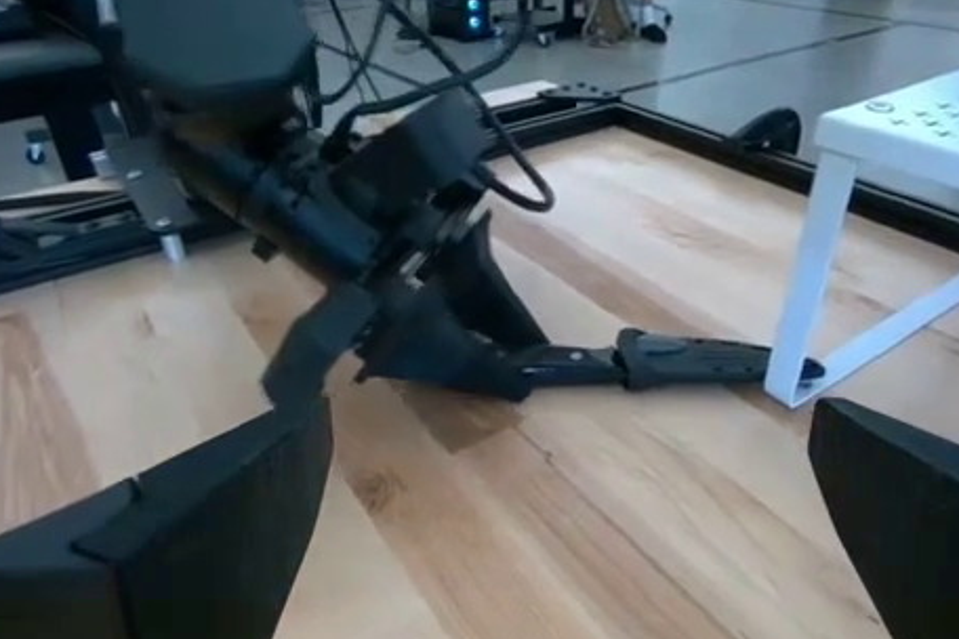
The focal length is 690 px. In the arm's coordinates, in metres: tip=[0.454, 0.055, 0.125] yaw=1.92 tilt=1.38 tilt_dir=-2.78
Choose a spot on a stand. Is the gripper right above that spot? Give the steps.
Stand: pixel (949, 137)
Where the gripper would land: below the image
Offset right in the image ≈ 0.135 m
Offset up in the image ≈ 0.140 m
Image right, in the arm's axes = (cos(yaw), sin(yaw)) = (cos(1.92), sin(1.92)) = (-0.342, 0.940)
Image up, in the arm's axes = (-sin(yaw), cos(yaw)) = (-0.940, -0.342)
Move = offset right * image right + offset up * image up = 0.135 * (-0.342, 0.940) + 0.140 * (-0.940, -0.342) = (-0.178, 0.079) m
Target = tip + move = (0.454, 0.055) + (-0.178, 0.079) = (0.276, 0.134) m
Length of the move = sqrt((-0.178)^2 + 0.079^2) = 0.195 m
Lined up (within 0.02 m)? 0.195 >= 0.02, so no
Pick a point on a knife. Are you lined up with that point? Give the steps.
Knife: pixel (680, 364)
Where the gripper would land: below the image
Offset right in the image ≈ 0.063 m
Offset up in the image ≈ 0.185 m
Image right, in the arm's axes = (cos(yaw), sin(yaw)) = (cos(1.92), sin(1.92)) = (-0.342, 0.940)
Image up, in the arm's axes = (-sin(yaw), cos(yaw)) = (-0.940, -0.342)
Move = offset right * image right + offset up * image up = 0.063 * (-0.342, 0.940) + 0.185 * (-0.940, -0.342) = (-0.195, -0.004) m
Target = tip + move = (0.454, 0.055) + (-0.195, -0.004) = (0.259, 0.051) m
Length of the move = sqrt((-0.195)^2 + (-0.004)^2) = 0.195 m
Lined up (within 0.02 m)? 0.195 >= 0.02, so no
